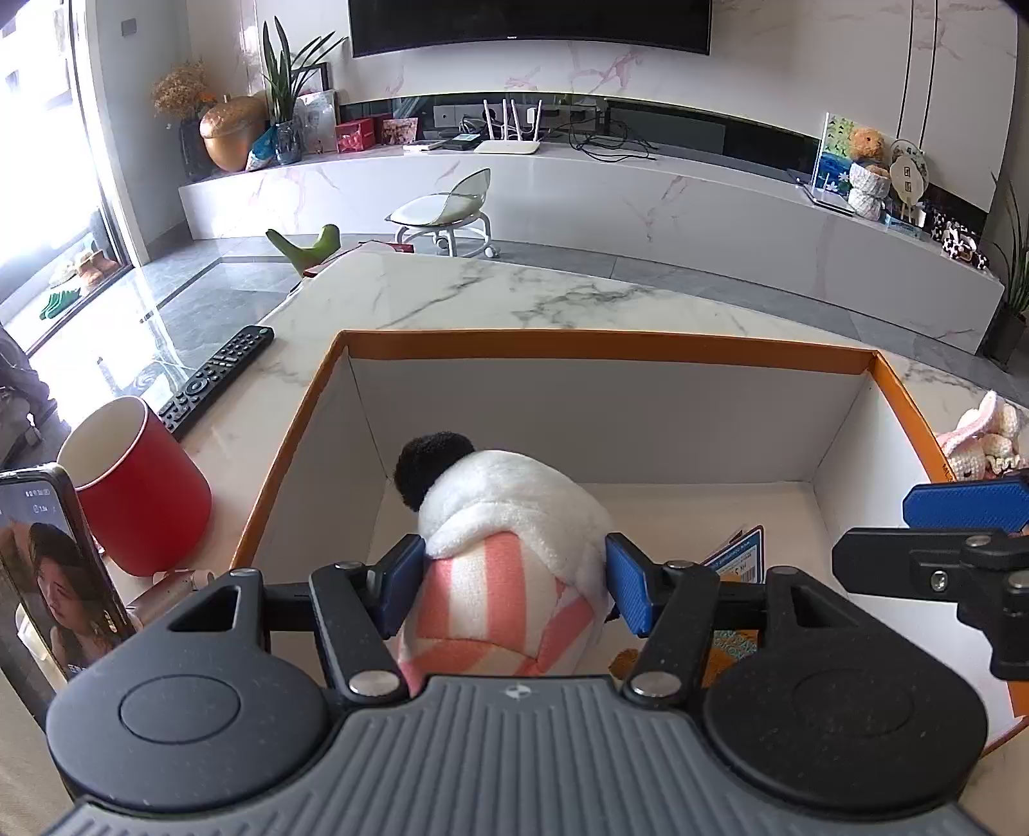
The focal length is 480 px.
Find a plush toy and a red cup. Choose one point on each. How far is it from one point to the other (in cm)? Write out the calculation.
Plush toy: at (509, 547), depth ≈ 12.5 cm
Red cup: at (139, 489), depth ≈ 20.6 cm
Gap in the image plane ≈ 21.0 cm
Depth gap = 20.6 - 12.5 = 8.1 cm
Straight-line distance = √(gap in the image plane² + depth gap²) = √(21.0² + 8.1²) = 22.5 cm
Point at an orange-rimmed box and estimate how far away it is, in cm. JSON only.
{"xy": [605, 346], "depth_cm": 22.2}
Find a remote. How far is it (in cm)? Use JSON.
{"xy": [216, 380], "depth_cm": 36.8}
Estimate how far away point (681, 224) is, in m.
1.28
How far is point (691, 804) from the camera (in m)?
0.04
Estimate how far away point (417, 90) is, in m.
1.42
